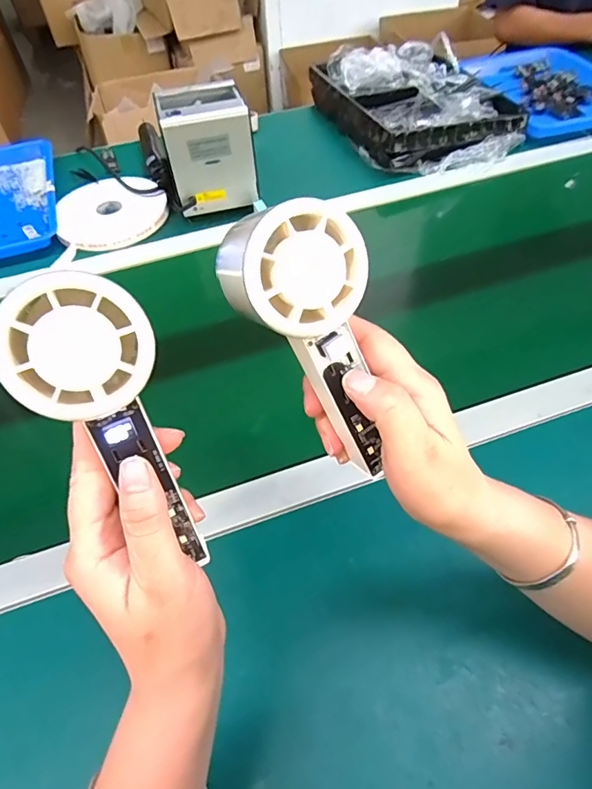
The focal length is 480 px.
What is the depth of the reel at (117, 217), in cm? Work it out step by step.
Edges: (56, 232), (166, 195)
Actual size ≈ 18.3 cm
Size in the image = sqrt((166 - 56)^2 + (232 - 195)^2) = 116 px
Distance from the camera = focal length * actual size / size in the image = 480 * 18.3 / 116 = 75.7 cm
